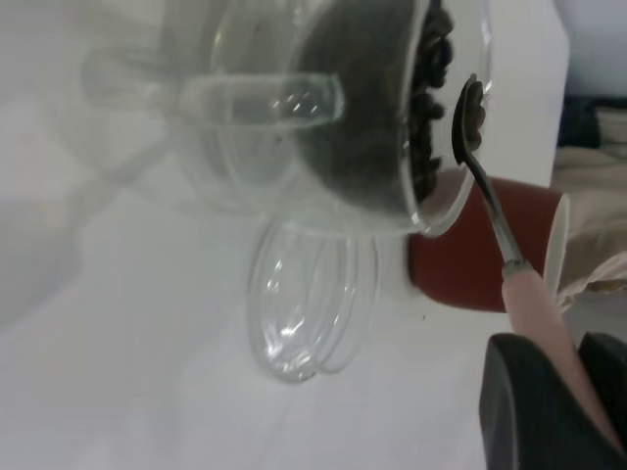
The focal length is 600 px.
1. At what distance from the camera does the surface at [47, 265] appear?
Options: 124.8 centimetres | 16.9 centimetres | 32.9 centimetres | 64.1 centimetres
16.9 centimetres
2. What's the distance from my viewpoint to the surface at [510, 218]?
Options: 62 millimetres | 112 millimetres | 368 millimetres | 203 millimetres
368 millimetres
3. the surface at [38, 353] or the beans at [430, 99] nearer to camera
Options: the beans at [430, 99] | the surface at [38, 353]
the surface at [38, 353]
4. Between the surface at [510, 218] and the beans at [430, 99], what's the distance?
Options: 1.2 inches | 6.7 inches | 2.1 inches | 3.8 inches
6.7 inches
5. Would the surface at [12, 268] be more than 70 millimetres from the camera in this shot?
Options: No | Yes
Yes
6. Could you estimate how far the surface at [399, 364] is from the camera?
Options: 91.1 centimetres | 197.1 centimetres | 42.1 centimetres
42.1 centimetres
